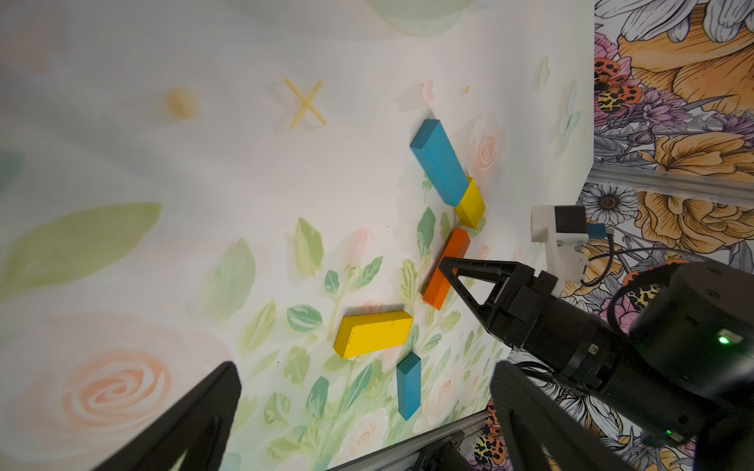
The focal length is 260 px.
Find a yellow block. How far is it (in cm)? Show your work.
Pixel: (370, 332)
Opposite edges: (371, 314), (375, 351)
Apparent span = sqrt((375 - 371)**2 + (351 - 314)**2) = 37 px
Real span ~ 3.5 cm
Depth = focal length * real span / apparent span = 260 * 3.5 / 37 = 24.6 cm
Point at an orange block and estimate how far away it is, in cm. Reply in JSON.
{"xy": [456, 247], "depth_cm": 30.2}
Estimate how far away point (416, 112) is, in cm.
21.3
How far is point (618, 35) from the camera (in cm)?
42.6
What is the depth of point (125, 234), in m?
0.117
